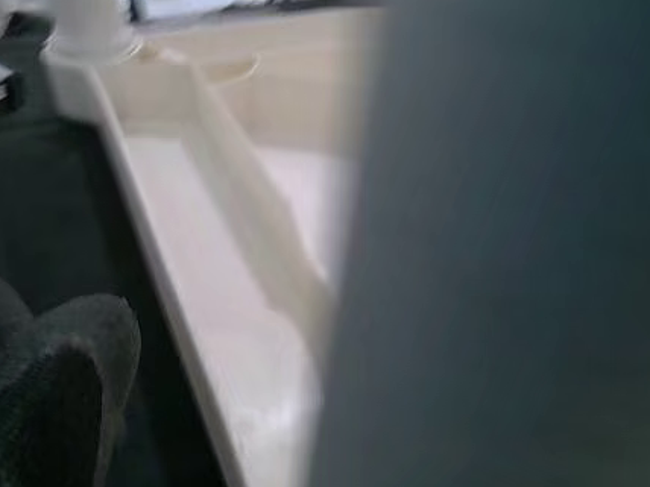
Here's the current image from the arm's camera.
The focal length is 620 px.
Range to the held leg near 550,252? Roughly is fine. 3 inches
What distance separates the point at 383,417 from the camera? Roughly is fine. 3 inches
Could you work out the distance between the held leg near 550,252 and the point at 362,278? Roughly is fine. 1 inch
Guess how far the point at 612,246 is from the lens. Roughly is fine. 3 inches
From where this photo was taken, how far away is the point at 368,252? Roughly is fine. 3 inches
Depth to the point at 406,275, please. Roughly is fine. 3 inches
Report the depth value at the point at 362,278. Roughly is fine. 3 inches
